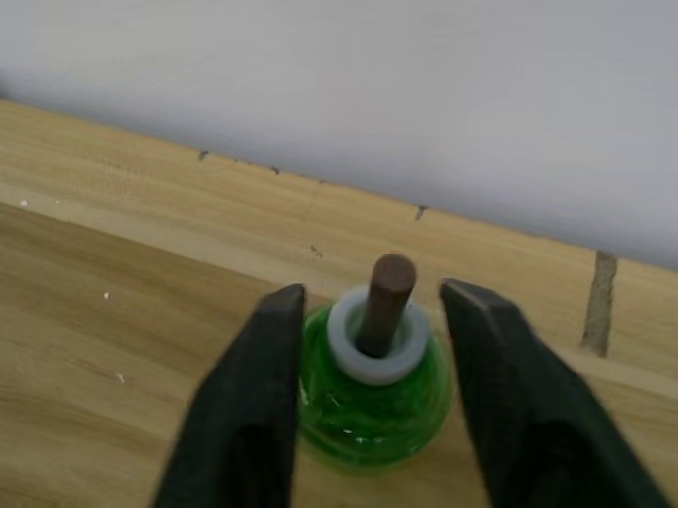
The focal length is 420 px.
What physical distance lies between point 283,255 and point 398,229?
0.187 ft

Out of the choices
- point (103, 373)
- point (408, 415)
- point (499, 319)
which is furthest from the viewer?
point (103, 373)

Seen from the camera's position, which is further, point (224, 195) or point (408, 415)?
point (224, 195)

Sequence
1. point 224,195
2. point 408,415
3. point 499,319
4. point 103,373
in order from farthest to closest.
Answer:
point 224,195 → point 103,373 → point 408,415 → point 499,319

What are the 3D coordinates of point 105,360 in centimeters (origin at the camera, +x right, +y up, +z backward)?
(-9.0, -4.2, -15.5)

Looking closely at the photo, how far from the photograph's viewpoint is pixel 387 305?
0.264 ft

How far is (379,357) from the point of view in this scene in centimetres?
9.0

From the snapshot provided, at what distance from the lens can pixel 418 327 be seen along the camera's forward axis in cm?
9.5

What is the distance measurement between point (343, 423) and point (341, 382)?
0.016 metres

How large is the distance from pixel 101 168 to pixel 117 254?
5.9 cm

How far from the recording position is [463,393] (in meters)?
0.079

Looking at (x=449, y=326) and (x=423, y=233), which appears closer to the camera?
(x=449, y=326)

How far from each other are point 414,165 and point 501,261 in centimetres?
6.6

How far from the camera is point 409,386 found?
9.5 centimetres

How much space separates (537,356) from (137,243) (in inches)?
6.93

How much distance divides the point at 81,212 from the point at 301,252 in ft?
0.362

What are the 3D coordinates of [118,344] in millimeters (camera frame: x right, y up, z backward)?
(-87, -37, -159)

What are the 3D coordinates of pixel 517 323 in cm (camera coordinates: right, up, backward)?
(3.1, -1.3, -7.3)

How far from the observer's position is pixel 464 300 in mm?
82

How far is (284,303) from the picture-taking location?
0.079 meters

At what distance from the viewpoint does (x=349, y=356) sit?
0.287 feet

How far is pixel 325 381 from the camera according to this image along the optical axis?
9.2 centimetres

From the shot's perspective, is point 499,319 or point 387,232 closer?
point 499,319
